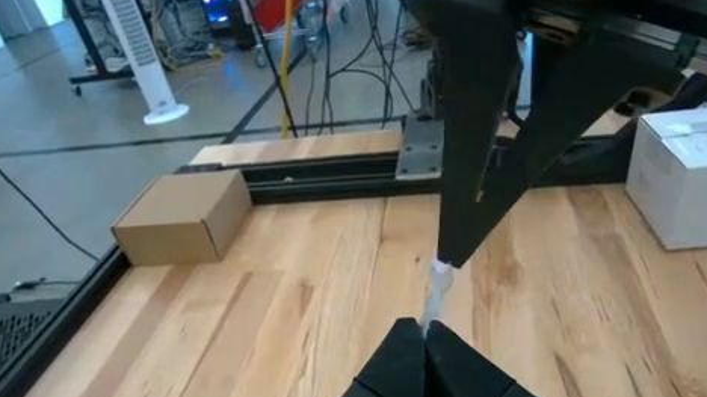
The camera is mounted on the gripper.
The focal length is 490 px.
The span of the cardboard box at (179, 227) from edge to edge is thirteen centimetres.
The range from the camera to the cardboard box at (179, 227) is forty-eight centimetres.
